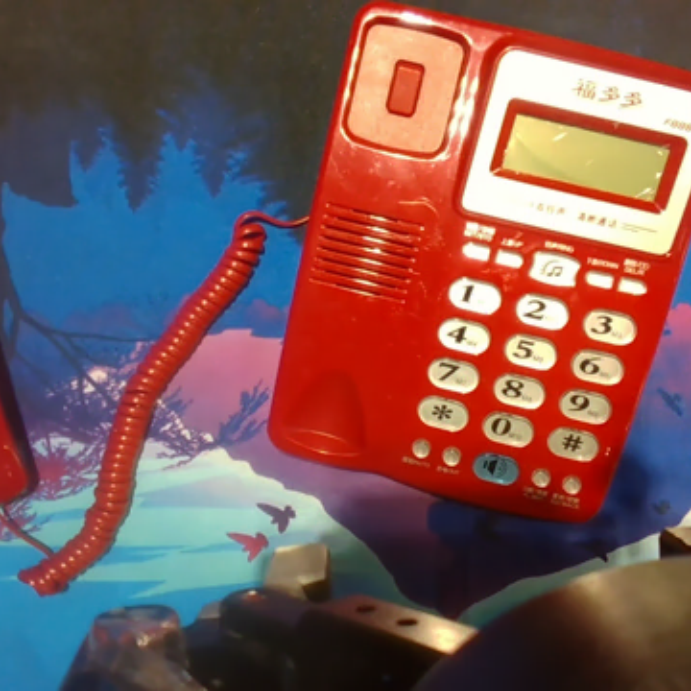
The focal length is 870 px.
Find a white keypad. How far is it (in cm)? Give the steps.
Position in the image: (463, 334)
Opposite edges: (438, 330), (489, 342)
Apparent size = √((489 - 438)² + (342 - 330)²) = 52 px
Real size ≈ 2.3 cm
Distance from the camera = focal length × real size / apparent size = 870 × 2.3 / 52 = 38.5 cm
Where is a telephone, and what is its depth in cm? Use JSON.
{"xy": [523, 144], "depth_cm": 36.9}
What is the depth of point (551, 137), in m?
0.367
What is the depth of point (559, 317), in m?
0.381
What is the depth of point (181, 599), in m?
0.431
